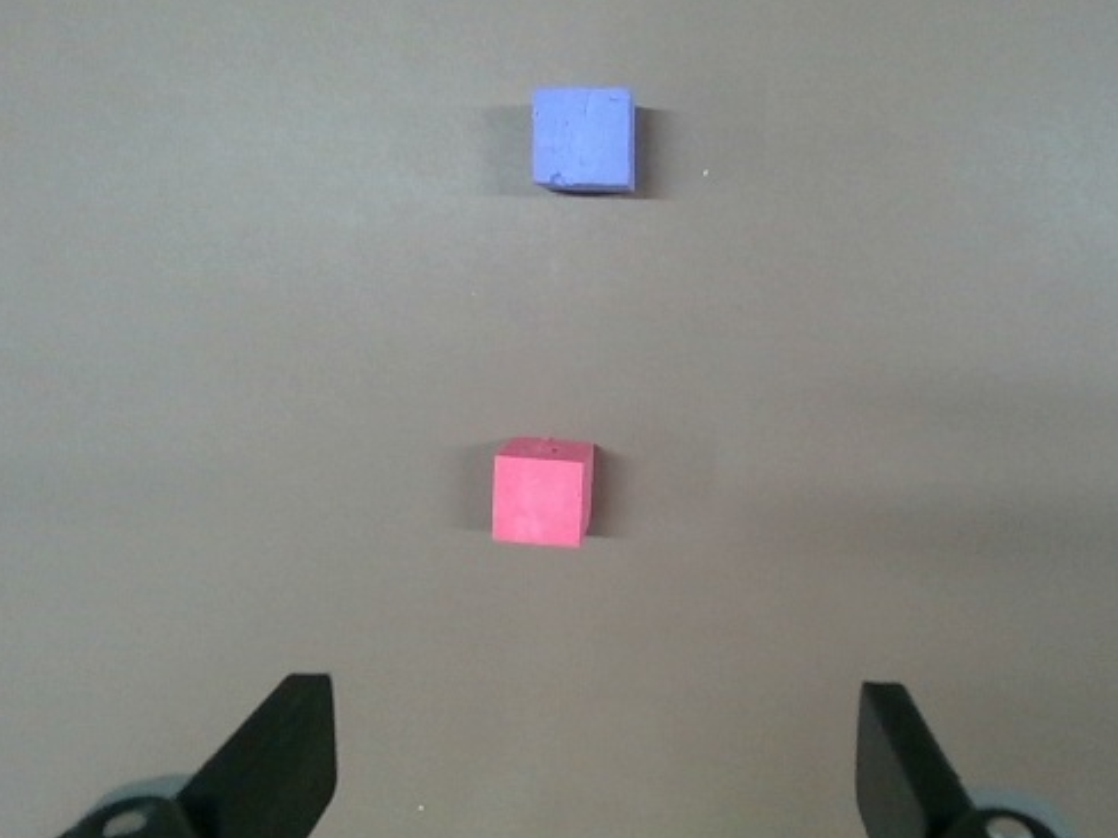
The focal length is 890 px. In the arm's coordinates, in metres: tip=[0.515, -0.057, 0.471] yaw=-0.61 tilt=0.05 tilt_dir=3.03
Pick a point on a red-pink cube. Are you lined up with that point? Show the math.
Red-pink cube: pixel (541, 477)
Going straight down, the gripper lands at: (667, 409)
Gap right in the image ≈ -0.084 m
Gap up in the image ≈ -0.038 m
Image right, in the arm's axes = (cos(yaw), sin(yaw)) = (cos(-0.61), sin(-0.61)) = (0.820, -0.573)
Image up, in the arm's axes = (-sin(yaw), cos(yaw)) = (0.573, 0.820)
Move = gap right × image right + gap up × image up = -0.084 × (0.820, -0.573) + (-0.038) × (0.573, 0.820) = (-0.091, 0.017) m
Target = tip + move = (0.515, -0.057) + (-0.091, 0.017) = (0.424, -0.040) m
Distance to move = √((-0.091)² + 0.017²) = 0.093 m
Lined up (within 0.02 m)? 0.093 ≥ 0.02, so no
